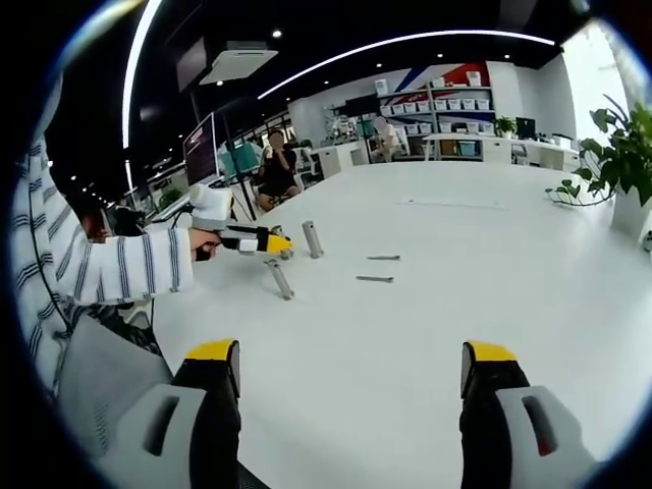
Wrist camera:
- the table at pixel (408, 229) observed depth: 40 centimetres
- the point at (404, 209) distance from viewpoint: 49 centimetres
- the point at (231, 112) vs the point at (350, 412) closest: The point at (350, 412)
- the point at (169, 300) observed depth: 37 centimetres
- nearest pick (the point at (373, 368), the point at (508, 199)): The point at (373, 368)
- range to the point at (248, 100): 152 centimetres
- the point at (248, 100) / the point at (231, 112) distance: 19 centimetres
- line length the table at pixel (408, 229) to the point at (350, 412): 33 centimetres
